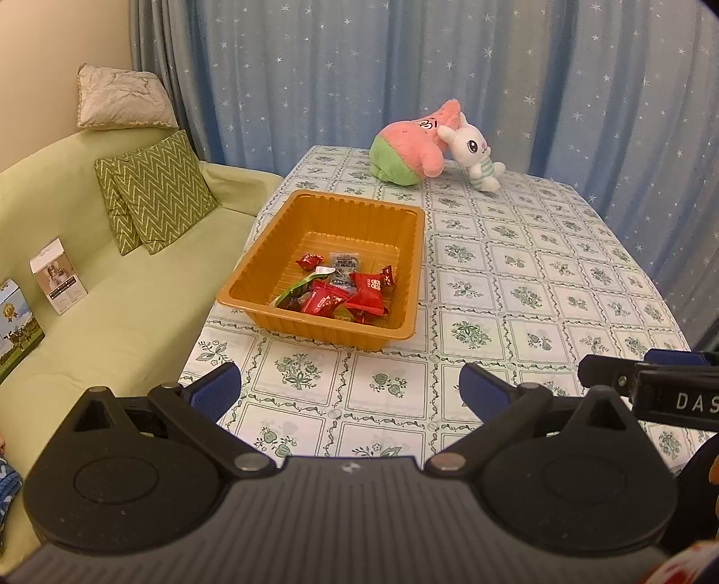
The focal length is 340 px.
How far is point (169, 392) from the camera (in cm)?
8.6
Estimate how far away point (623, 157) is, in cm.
75.0
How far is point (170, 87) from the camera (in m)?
1.130
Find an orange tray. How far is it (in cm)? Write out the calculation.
Position in the image: (415, 251)
Edges: (243, 254), (419, 283)
Size in pixels = √((419 - 243)² + (283 - 254)²) = 178 px
Real size ≈ 21.9 cm
Distance = focal length × real size / size in pixels = 340 × 21.9 / 178 = 41.8 cm
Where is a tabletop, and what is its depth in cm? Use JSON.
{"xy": [530, 287], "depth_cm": 48.5}
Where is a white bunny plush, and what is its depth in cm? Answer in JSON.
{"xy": [473, 155], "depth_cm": 66.6}
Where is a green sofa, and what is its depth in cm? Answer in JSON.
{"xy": [112, 306], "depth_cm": 85.4}
